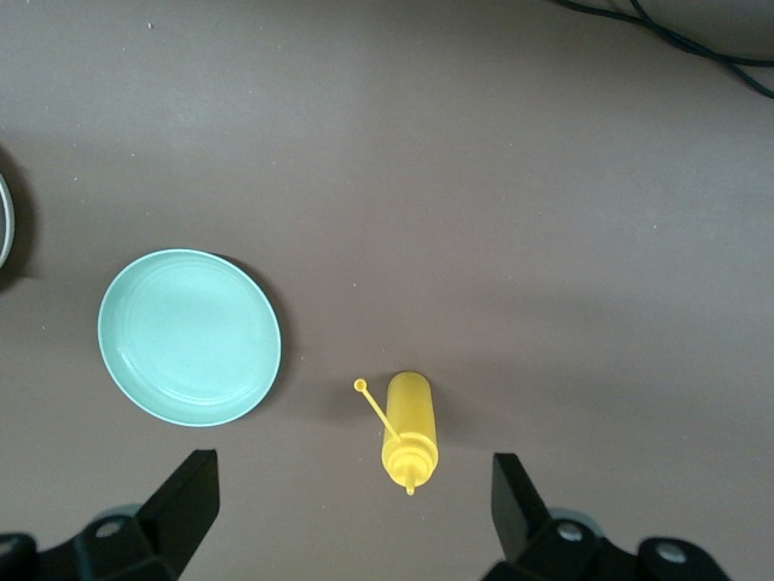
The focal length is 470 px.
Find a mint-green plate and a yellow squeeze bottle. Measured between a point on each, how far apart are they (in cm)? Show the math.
Mint-green plate: pixel (186, 327), depth ≈ 51.4 cm
Yellow squeeze bottle: pixel (409, 448), depth ≈ 38.3 cm
Difference across the image ≈ 25.6 cm
Depth difference = 51.4 − 38.3 = 13.1 cm
Total distance = √(difference across the image² + depth difference²) = √(25.6² + 13.1²) = 28.8 cm
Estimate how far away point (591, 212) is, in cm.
47.4
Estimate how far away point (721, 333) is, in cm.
49.5
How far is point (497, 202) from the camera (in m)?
0.476
